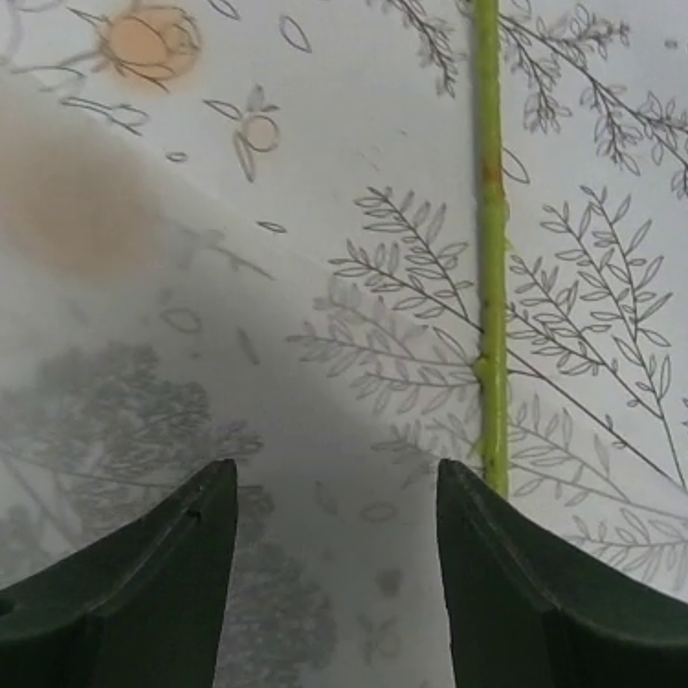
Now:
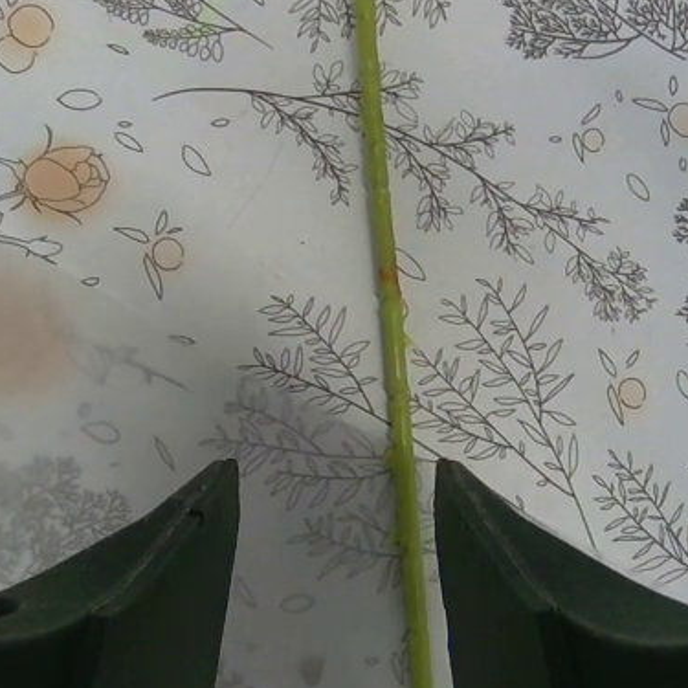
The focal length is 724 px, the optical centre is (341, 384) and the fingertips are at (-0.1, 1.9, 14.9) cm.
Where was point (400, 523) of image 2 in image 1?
[487, 436]
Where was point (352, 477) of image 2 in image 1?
[442, 385]
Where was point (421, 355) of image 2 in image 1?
[519, 261]
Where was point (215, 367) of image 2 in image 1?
[306, 260]
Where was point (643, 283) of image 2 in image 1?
out of view
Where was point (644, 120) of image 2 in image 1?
out of view
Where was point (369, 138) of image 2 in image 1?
[482, 25]
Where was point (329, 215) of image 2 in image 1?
[433, 106]
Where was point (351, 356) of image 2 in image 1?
[448, 258]
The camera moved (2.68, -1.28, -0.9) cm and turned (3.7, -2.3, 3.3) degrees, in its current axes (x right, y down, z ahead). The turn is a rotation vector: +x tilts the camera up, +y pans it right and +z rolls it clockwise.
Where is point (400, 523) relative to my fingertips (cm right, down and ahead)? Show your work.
Same point in image 1: (487, 436)
Lens distortion: small
Corrected for the turn = (487, 436) rotated by (-3.7, 2.3, -3.3) degrees = (523, 474)
Parallax in x = 523 − 400 = 123 px
Pixels from centre = 523 − 341 = 182 px
Depth = (focal length × move right − pixels from centre × move ahead) / parallax = (724 × 2.68 − 182 × (-0.9)) / 123 = (1940.32 − (-163.8)) / 123 = 2104.12 / 123 = 17.1 cm
Right of the camera = (x − centre x) × depth / focal length = (400 − 341) × 17.1 / 724 = 1.4 cm
Down from the camera = (y − centre y) × depth / focal length = (523 − 384) × 17.1 / 724 = 3.3 cm
Offset = (right, down, depth) − fingertips = (1.4, 3.3, 17.1) − (-0.1, 1.9, 14.9) = (1.5, 1.4, 2.2) cm
Would closing now pinch that exact spot? no
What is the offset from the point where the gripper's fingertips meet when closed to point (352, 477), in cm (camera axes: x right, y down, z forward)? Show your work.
Same point in image 1: (442, 385)
Lens distortion: small
Corrected for the turn = (442, 385) rotated by (-3.7, 2.3, -3.3) degrees = (473, 425)
Parallax in x = 473 − 352 = 121 px
Pixels from centre = 473 − 341 = 132 px
Depth = (focal length × move right − pixels from centre × move ahead) / parallax = (724 × 2.68 − 132 × (-0.9)) / 121 = (1940.32 − (-118.8)) / 121 = 2059.12 / 121 = 17.0 cm
Right of the camera = (x − centre x) × depth / focal length = (352 − 341) × 17.0 / 724 = 0.3 cm
Down from the camera = (y − centre y) × depth / focal length = (477 − 384) × 17.0 / 724 = 2.2 cm
Offset = (right, down, depth) − fingertips = (0.3, 2.2, 17.0) − (-0.1, 1.9, 14.9) = (0.4, 0.3, 2.1) cm
Would closing now pinch that exact spot? maybe
